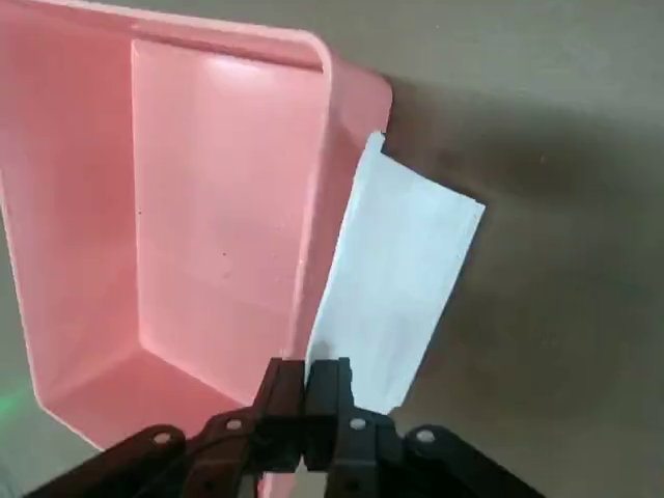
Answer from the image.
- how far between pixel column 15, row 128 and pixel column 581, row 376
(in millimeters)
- 395 mm
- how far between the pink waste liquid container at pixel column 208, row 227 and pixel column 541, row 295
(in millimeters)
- 252 mm
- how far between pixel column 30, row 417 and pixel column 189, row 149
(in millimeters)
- 591 mm
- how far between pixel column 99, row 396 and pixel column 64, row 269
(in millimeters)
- 124 mm
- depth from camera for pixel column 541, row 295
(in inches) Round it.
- 9 in
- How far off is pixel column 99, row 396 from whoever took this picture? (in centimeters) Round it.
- 36 cm
